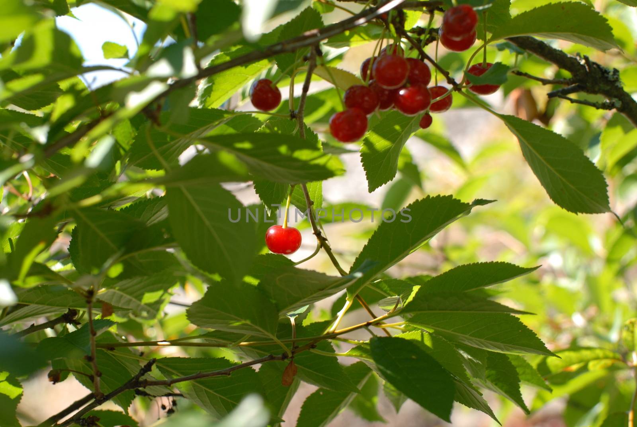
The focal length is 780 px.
Question: Which would the camera see as farther away: the spot at 258,150 or the green leaf at 484,331?
Answer: Seen from the camera, of the spot at 258,150 and the green leaf at 484,331 the further one is the green leaf at 484,331.

Question: Looking at this photo, what's the depth of the twig at 92,345 in cm? A rough figure will do.
Answer: The twig at 92,345 sits 39 cm from the camera.

Question: Say the depth of the red cherry at 348,125. Give it in cm. A rough figure will do.
Answer: The red cherry at 348,125 has a depth from the camera of 40 cm.

Question: What is the true 3D distance from the red cherry at 348,125 to the twig at 92,345 in cm? A rough figure will do.
Answer: Measured in 3D, the distance from the red cherry at 348,125 to the twig at 92,345 is 17 cm.

Question: Tell me the distance from the viewpoint to the spot at 235,228. Give it in cm. A rough figure will do.
Answer: The spot at 235,228 sits 35 cm from the camera.

Question: Please report the distance between the lens and the spot at 302,361. Give it in cm. A rough figure will do.
Answer: In camera coordinates, the spot at 302,361 has a depth of 43 cm.

Question: Can you estimate how far the spot at 258,150 is from the green leaf at 484,331 in cm? A rough figure will do.
Answer: From the green leaf at 484,331 to the spot at 258,150 it is 16 cm.

